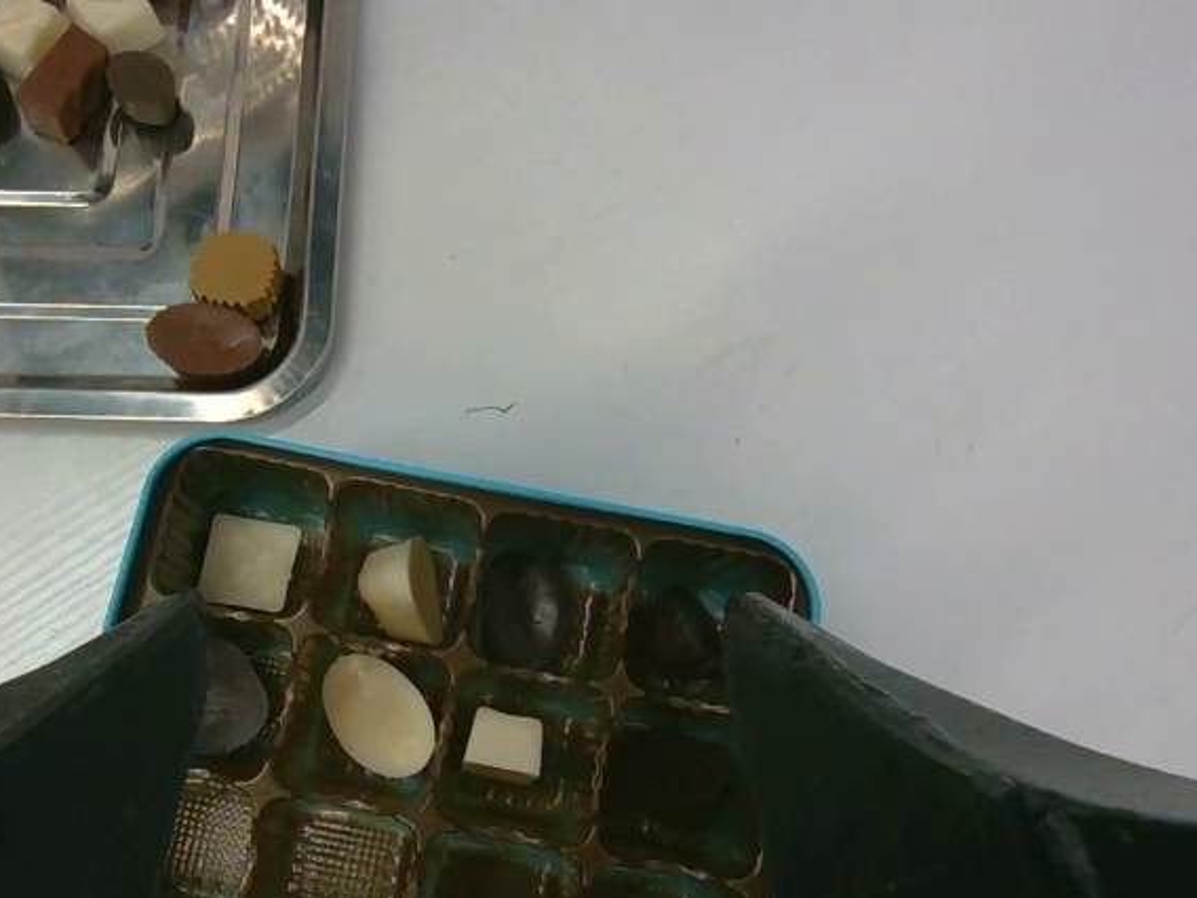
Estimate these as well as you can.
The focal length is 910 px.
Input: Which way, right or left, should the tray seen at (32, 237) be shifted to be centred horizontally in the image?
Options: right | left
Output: right
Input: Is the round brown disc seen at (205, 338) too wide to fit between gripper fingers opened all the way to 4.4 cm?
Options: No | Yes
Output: No
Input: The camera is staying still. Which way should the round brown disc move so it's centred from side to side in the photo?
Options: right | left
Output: right
